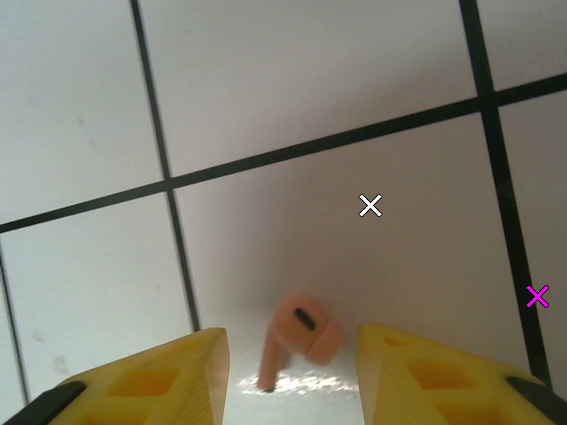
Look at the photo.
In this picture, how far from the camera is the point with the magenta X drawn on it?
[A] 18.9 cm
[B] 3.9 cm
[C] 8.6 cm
C

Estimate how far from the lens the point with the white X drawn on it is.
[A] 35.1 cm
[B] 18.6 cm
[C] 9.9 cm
C

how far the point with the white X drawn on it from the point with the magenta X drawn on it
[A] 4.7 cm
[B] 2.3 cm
A

